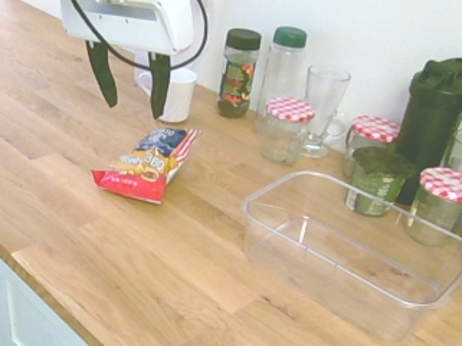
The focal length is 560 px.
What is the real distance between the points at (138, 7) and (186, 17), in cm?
6.1
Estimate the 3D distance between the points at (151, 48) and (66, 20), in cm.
14.7
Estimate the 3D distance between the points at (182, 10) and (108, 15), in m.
0.107
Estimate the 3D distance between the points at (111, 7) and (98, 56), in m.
0.082
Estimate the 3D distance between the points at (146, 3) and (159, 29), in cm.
3.2
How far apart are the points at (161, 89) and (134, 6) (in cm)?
11.1
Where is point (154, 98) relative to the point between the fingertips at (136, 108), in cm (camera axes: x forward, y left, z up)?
-4.9, -2.9, 0.0
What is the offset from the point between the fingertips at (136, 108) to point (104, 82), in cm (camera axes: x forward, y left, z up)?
-0.7, 4.5, 3.5
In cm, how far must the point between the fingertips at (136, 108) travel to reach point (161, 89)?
6.7
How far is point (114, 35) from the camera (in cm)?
72.2
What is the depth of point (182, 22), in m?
0.663
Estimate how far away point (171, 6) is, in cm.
64.6
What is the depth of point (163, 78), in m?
0.737
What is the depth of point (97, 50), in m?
0.767
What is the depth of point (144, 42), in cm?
69.8
